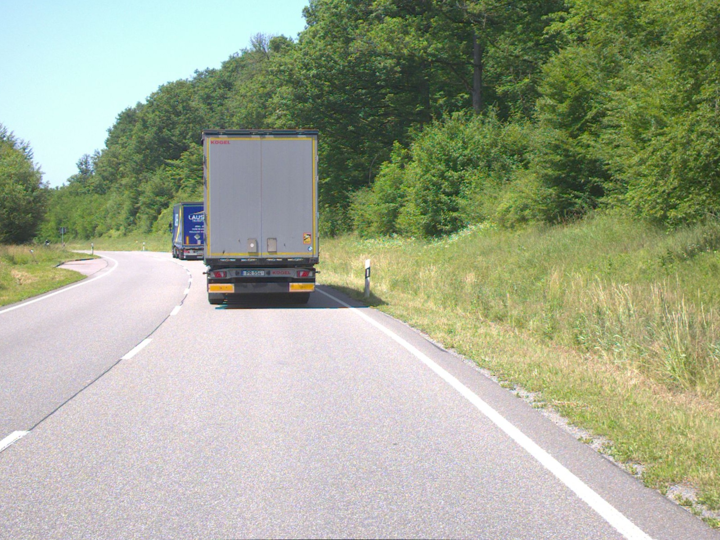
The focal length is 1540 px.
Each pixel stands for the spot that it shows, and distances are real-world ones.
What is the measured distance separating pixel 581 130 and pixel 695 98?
16052 mm

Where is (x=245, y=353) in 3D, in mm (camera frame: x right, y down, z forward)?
(-1564, 1130, 20988)

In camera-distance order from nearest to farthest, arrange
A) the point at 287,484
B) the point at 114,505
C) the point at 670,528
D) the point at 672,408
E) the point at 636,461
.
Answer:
1. the point at 670,528
2. the point at 114,505
3. the point at 287,484
4. the point at 636,461
5. the point at 672,408

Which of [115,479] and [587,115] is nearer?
[115,479]

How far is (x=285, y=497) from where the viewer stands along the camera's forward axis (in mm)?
9265

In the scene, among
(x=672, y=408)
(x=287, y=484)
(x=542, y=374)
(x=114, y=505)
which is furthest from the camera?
(x=542, y=374)

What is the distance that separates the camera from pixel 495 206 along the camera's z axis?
6228cm

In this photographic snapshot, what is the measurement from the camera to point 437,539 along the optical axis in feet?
26.1

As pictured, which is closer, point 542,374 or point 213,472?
point 213,472

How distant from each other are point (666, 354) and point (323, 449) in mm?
7178

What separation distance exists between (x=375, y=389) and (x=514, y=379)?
190 cm

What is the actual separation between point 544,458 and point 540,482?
1.08 meters

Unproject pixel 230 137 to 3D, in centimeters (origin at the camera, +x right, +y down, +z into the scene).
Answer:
(-280, -285, 3330)

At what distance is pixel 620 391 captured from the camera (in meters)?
15.8

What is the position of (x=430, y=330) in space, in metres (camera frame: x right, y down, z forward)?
(1.18, 1.02, 25.86)

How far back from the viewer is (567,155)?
47.6 m

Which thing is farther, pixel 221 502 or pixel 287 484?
pixel 287 484

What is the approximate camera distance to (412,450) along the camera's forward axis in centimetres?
1143

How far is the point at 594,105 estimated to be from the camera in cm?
4856

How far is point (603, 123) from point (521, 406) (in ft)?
87.8

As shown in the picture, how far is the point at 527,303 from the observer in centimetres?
3053

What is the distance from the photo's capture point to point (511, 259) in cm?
4432

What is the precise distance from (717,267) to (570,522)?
59.1ft
